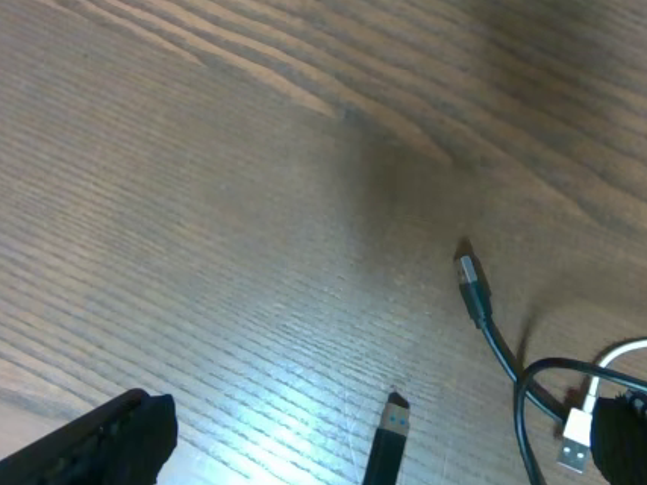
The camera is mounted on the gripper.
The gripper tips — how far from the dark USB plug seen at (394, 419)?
About 0.154 meters straight-line.

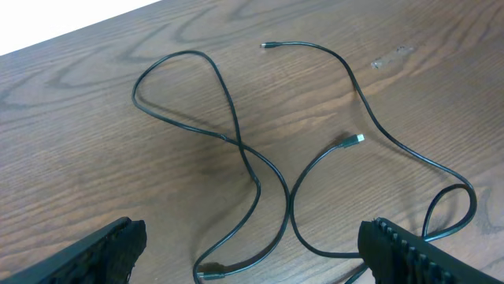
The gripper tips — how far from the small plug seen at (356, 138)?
About 0.265 meters straight-line.

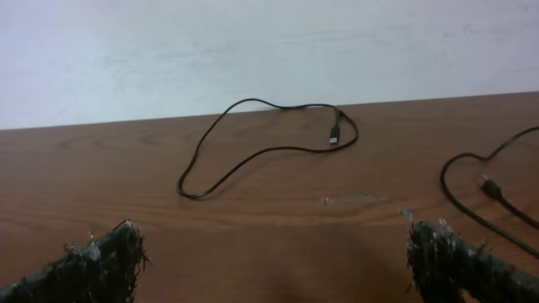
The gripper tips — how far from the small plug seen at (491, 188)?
About 0.357 meters straight-line.

